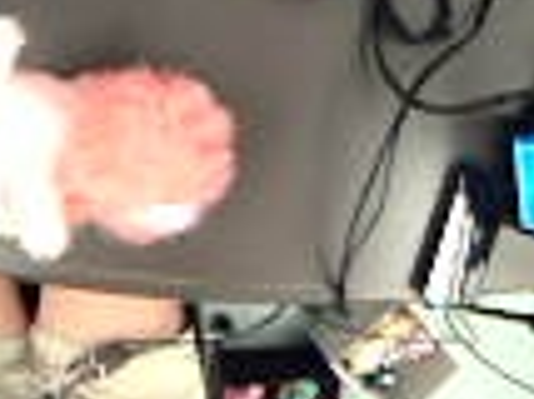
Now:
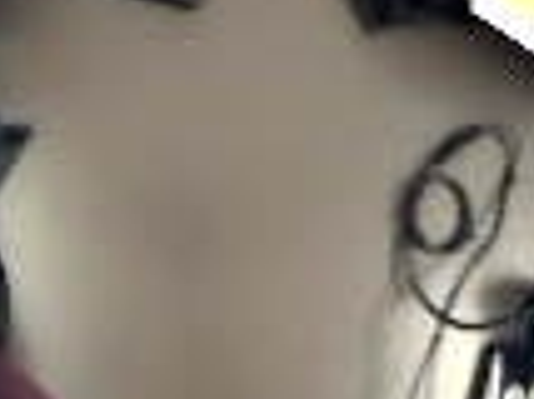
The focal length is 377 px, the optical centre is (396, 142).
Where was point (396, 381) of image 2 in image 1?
[352, 172]
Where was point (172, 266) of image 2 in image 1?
[120, 11]
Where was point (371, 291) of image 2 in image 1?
[335, 68]
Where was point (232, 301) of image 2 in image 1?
[180, 54]
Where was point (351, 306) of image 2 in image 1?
[312, 80]
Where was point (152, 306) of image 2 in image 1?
[92, 53]
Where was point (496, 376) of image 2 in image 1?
[465, 197]
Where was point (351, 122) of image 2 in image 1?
out of view
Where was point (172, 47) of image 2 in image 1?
out of view
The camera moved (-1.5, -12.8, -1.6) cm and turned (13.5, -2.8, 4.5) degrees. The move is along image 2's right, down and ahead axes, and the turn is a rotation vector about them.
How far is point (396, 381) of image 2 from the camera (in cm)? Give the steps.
In image 1: (352, 172)
Lens distortion: too large to triangulate
Estimated depth ≈ 34.0 cm
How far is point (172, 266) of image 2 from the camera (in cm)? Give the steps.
In image 1: (120, 11)
Lens distortion: too large to triangulate
Estimated depth ≈ 27.4 cm
